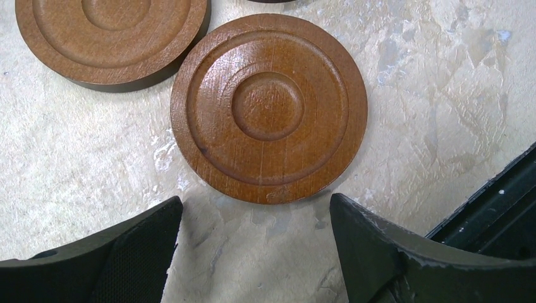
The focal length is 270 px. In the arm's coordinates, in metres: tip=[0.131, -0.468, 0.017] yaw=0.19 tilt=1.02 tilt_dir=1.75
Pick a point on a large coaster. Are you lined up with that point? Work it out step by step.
Large coaster: at (268, 95)
Going straight down, the gripper lands at: (257, 199)
Offset right in the picture ≈ 0.005 m
Offset up in the picture ≈ 0.060 m
Picture right, in the arm's axes = (cos(yaw), sin(yaw)) = (cos(0.19), sin(0.19)) = (0.982, 0.189)
Picture up, in the arm's axes = (-sin(yaw), cos(yaw)) = (-0.189, 0.982)
Move = offset right × picture right + offset up × picture up = 0.005 × (0.982, 0.189) + 0.060 × (-0.189, 0.982) = (-0.006, 0.060) m
Goal = tip + move = (0.131, -0.468) + (-0.006, 0.060) = (0.125, -0.408) m
Distance to move = √((-0.006)² + 0.060²) = 0.060 m
Lined up (within 0.02 m)? 0.060 ≥ 0.02, so no
